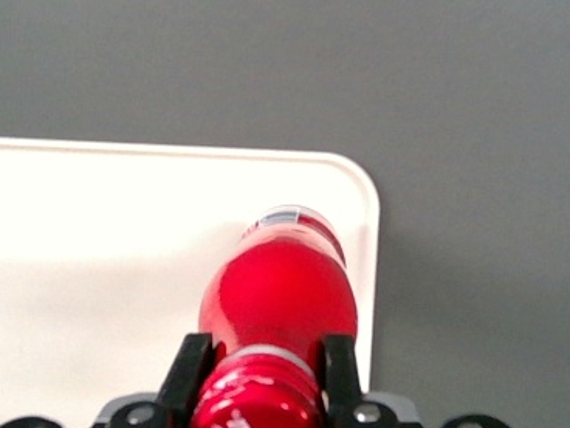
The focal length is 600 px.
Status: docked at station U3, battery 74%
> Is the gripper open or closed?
The gripper is partly open, with its fingers on either side of a red object.
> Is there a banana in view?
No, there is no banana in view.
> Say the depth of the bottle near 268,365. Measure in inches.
5.1 inches
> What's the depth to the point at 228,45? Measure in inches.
14.0 inches
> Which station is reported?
Station U3
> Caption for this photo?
Gripper around a red bottle-like object over a white tray
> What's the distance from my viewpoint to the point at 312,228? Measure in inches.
9.3 inches
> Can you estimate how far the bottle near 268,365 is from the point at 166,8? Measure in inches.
11.1 inches
